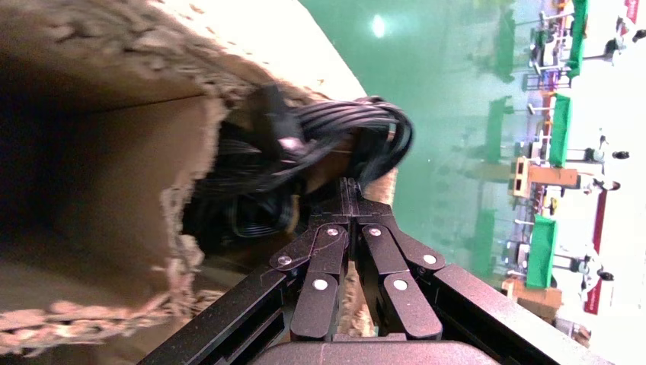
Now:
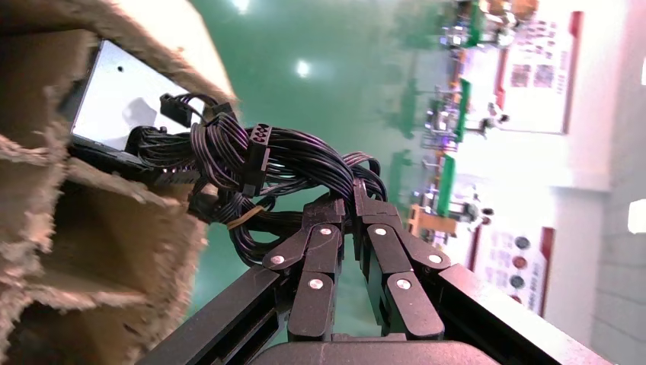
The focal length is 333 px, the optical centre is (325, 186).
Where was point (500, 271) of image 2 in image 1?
[642, 223]
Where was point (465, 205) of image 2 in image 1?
[589, 151]
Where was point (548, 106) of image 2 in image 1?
out of view
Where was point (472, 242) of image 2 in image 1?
[599, 193]
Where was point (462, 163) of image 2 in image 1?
[582, 101]
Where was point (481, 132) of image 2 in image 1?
[606, 58]
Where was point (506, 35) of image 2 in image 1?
out of view
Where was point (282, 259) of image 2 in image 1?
on the gripper
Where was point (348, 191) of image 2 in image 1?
moved
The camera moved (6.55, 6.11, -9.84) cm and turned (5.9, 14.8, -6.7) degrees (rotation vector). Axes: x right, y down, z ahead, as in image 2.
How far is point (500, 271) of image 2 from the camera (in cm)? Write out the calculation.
In image 1: (642, 223)
Lens distortion: small
Without the rotation = (642, 223) rotated by (-5.9, -14.8, 6.7) degrees = (505, 275)
Disparity in x = 505 - 500 = 5 px, too small to triangulate
Depth: about 635.8 cm
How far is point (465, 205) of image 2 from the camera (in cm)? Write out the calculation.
In image 1: (589, 151)
Lens distortion: small
Without the rotation = (589, 151) rotated by (-5.9, -14.8, 6.7) degrees = (470, 210)
Disparity in x = 470 - 465 = 5 px, too small to triangulate
Depth: about 637.9 cm
